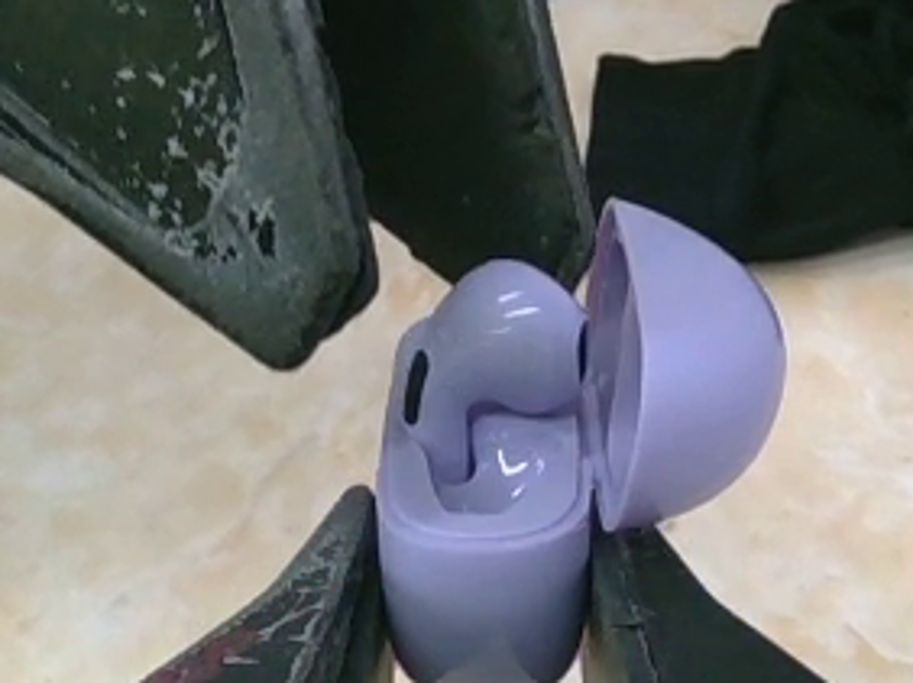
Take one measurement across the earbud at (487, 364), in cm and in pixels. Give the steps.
Real span ≈ 2.1 cm
Endpoints: (404, 417), (579, 306)
Span in the image = √((579 − 404)² + (417 − 306)²) = 207 px
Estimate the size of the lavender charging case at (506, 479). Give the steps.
Real span ≈ 4.6 cm
Endpoints: (390, 610), (715, 245)
Span in the image = √((715 − 390)² + (610 − 245)²) = 489 px
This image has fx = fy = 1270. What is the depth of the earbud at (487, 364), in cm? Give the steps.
Distance = focal length × real span ÷ span in the image = 1270 × 2.1 ÷ 207 = 12.9 cm
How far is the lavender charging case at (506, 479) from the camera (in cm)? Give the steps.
Distance = focal length × real span ÷ span in the image = 1270 × 4.6 ÷ 489 = 11.9 cm
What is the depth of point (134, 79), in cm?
10.3
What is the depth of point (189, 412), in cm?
50.1
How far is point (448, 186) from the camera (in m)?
0.137
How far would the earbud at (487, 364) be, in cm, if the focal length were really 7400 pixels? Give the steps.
Distance = focal length × real span ÷ span in the image = 7400 × 2.1 ÷ 207 = 75.1 cm
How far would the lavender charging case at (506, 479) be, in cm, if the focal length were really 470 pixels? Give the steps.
Distance = focal length × real span ÷ span in the image = 470 × 4.6 ÷ 489 = 4.4 cm
